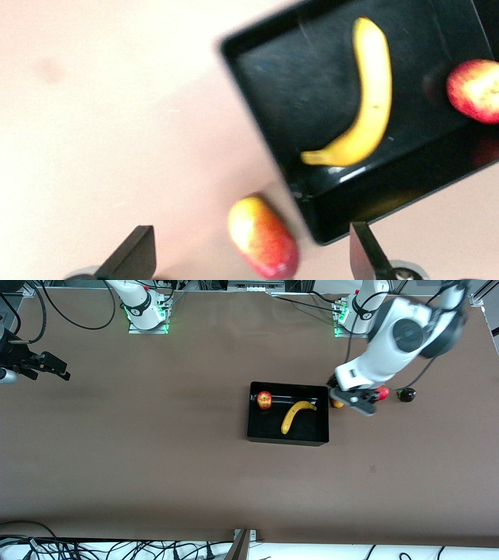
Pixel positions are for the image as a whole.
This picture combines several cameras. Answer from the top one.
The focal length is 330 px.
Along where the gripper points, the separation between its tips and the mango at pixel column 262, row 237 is 0.223 meters.
